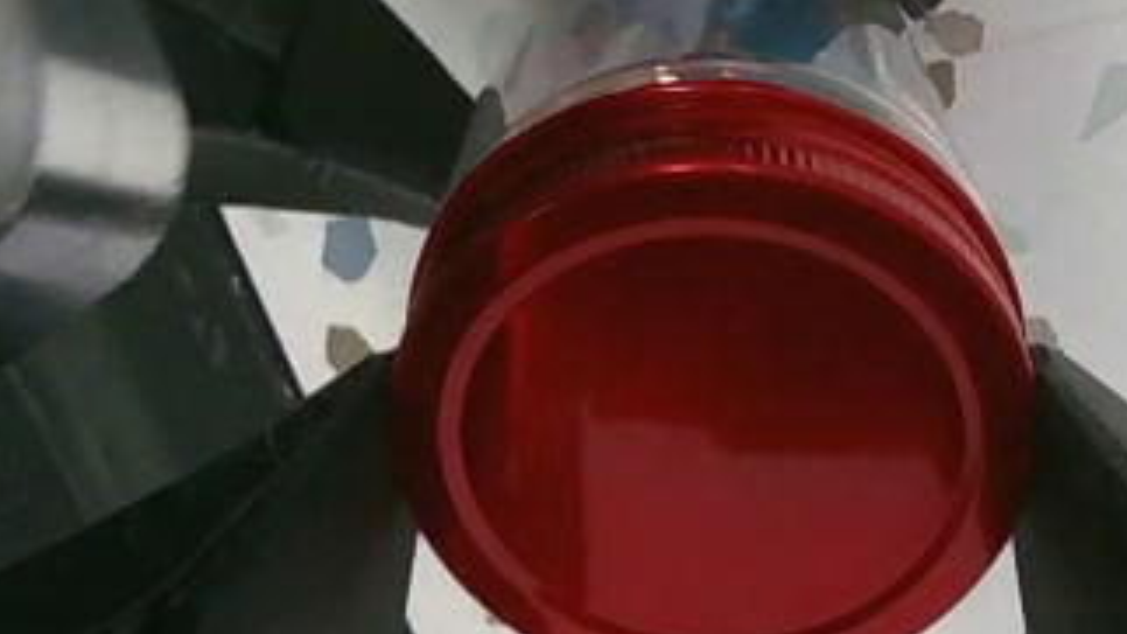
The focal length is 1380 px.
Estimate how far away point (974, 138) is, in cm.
24.5
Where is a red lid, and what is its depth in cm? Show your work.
Pixel: (719, 376)
Edges: (397, 385), (1030, 385)
Apparent size = 1030 - 397 = 633 px
Real size ~ 5.9 cm
Distance from the camera = focal length * real size / apparent size = 1380 * 5.9 / 633 = 12.9 cm
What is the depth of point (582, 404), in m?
0.131
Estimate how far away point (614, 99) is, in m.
0.125
